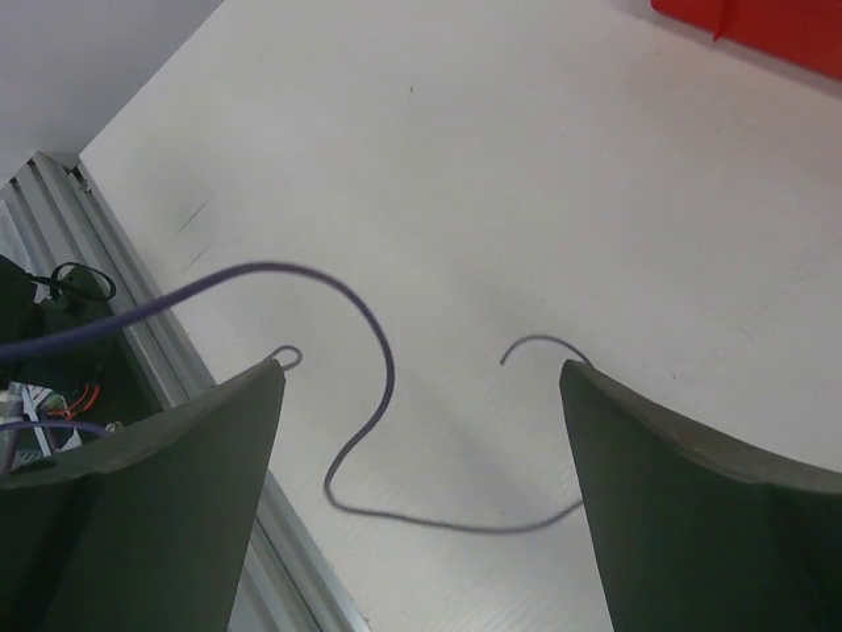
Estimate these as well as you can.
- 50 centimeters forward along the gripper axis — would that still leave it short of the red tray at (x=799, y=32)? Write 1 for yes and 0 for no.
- 0
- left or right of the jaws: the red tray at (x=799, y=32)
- right
